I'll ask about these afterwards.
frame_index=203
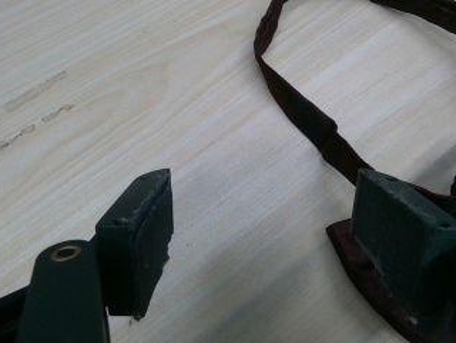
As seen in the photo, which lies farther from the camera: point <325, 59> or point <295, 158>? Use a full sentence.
Depth comparison of point <325, 59> and point <295, 158>: the farther is point <325, 59>.
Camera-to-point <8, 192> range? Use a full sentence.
Point <8, 192> has a depth from the camera of 0.156 m.
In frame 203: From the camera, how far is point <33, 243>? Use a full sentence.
The distance between the camera and point <33, 243> comes out to 0.143 m.
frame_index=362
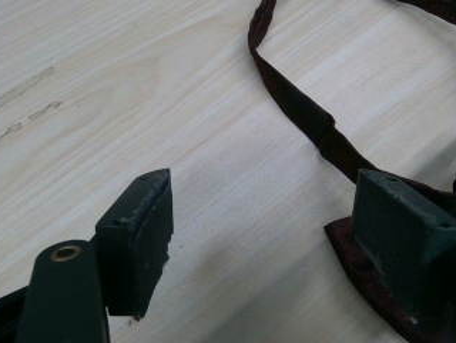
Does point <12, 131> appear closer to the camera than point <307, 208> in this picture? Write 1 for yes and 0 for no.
0
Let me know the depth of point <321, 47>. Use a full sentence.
The depth of point <321, 47> is 0.167 m.
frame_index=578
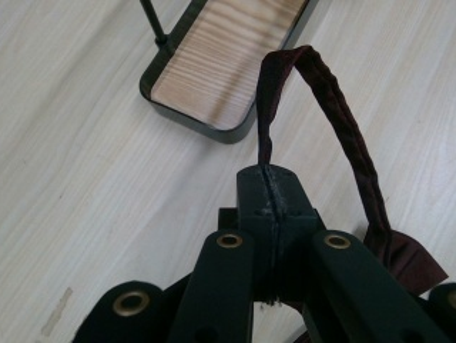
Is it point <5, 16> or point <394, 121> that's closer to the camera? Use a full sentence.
Between point <5, 16> and point <394, 121>, the one that comes first in depth is point <394, 121>.
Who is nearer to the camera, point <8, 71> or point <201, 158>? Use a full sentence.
Looking at point <8, 71> and point <201, 158>, what sits nearer the lens is point <201, 158>.
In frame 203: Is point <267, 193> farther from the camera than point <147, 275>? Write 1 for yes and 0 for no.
1
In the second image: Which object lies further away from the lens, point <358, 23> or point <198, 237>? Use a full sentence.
Measured from the camera, the farther of point <358, 23> and point <198, 237> is point <358, 23>.
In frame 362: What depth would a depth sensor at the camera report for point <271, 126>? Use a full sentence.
The estimated depth of point <271, 126> from the camera is 0.149 m.
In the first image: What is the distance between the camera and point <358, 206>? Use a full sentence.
In camera coordinates, point <358, 206> has a depth of 0.095 m.
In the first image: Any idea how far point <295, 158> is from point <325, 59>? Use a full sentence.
The estimated distance from point <325, 59> to point <295, 158> is 0.065 m.
